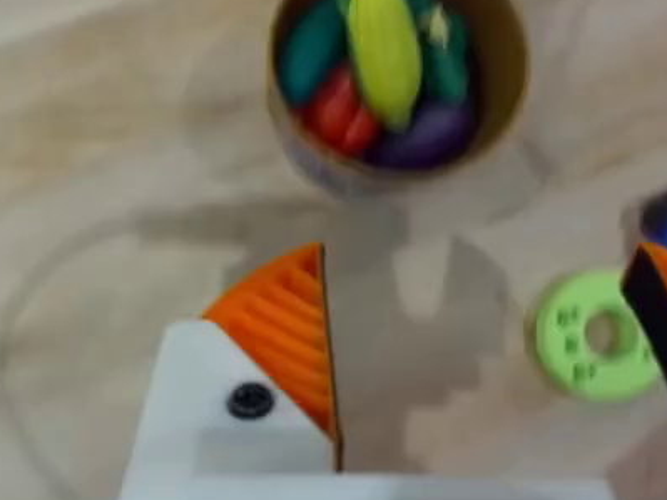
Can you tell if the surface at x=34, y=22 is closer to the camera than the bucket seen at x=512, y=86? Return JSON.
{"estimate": false}

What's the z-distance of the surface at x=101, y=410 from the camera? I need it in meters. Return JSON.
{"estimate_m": 0.381}

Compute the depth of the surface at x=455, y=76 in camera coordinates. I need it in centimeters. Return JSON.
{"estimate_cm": 35.7}

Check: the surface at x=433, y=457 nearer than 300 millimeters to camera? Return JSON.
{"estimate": false}

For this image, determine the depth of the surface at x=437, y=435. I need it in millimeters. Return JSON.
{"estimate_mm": 400}

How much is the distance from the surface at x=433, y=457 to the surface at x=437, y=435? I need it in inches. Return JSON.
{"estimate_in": 0.6}

